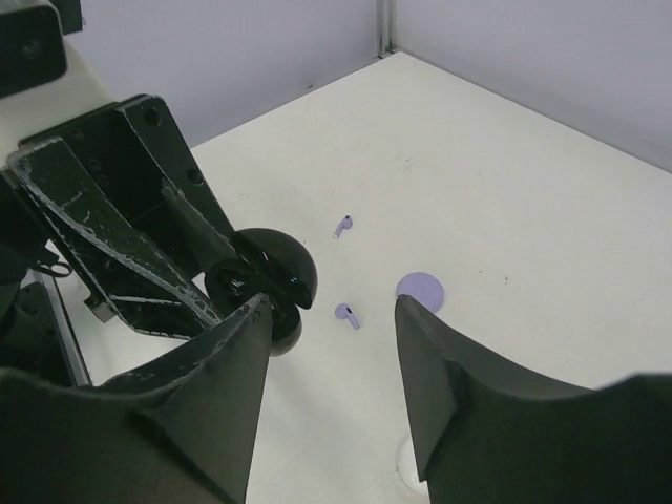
Query: How far am I from the black case located at column 264, row 281, measured at the fingertips?
Result: 3.5cm
Query: Which is nearer the fingertip pads, the round purple case located at column 421, row 288 or the white case located at column 403, row 460?
Result: the white case
